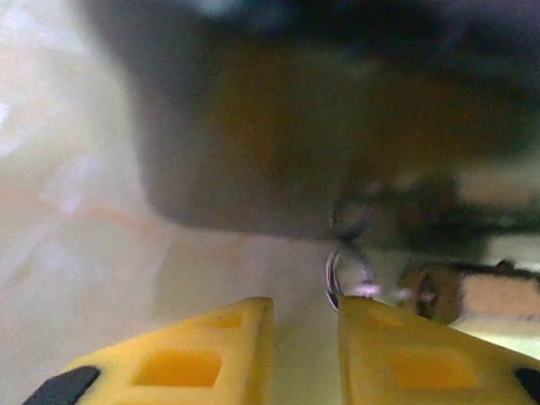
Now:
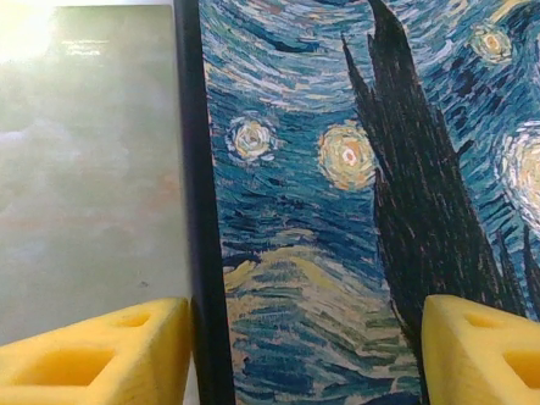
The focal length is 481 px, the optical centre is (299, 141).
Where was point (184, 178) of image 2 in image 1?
moved
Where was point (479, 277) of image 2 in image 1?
moved
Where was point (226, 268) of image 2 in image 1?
moved
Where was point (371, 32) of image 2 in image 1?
out of view
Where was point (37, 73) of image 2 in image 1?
out of view
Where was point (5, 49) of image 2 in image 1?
out of view
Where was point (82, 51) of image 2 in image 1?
out of view
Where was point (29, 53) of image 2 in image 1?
out of view
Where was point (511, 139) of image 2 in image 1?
out of view
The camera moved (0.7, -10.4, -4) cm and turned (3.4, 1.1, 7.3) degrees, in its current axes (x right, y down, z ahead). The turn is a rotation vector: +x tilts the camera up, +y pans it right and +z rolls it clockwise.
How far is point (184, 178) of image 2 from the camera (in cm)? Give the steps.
Same point in image 1: it moved, so can't triangulate
Depth by eye ≈ 9.7 cm
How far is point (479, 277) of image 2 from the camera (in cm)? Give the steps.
Same point in image 1: it moved, so can't triangulate
Depth by eye ≈ 10.2 cm
